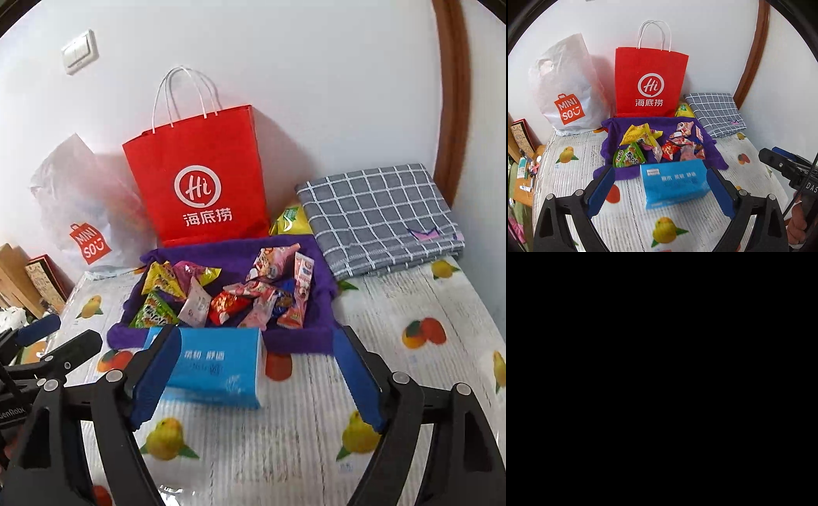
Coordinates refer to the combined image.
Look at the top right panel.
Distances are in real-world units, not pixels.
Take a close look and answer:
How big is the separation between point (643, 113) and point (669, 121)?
0.343 feet

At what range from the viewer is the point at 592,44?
26.9 cm

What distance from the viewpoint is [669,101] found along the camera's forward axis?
0.416 meters

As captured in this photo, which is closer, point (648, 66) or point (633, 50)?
point (633, 50)

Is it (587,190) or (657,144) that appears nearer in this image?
(587,190)

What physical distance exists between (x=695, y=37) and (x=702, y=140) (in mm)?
417

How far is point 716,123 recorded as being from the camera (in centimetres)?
47.6

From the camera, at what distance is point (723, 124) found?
0.486 m

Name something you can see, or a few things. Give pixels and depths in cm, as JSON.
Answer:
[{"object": "purple cloth", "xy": [612, 136], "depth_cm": 34.6}, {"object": "blue tissue pack", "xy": [675, 183], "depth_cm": 22.7}, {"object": "snack packets", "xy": [670, 150], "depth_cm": 33.8}]

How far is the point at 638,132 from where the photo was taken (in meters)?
0.264

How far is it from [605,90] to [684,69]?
0.304 metres

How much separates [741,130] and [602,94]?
0.668m

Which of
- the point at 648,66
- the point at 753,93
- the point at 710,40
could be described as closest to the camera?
the point at 648,66

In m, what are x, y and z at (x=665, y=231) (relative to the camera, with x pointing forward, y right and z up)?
(0.191, 0.010, -0.207)

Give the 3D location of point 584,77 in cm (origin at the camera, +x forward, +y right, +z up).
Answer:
(24.1, -20.1, 15.1)

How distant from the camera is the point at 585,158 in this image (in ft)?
0.956

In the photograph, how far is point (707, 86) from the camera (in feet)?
1.781

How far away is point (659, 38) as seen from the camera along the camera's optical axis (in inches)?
12.95
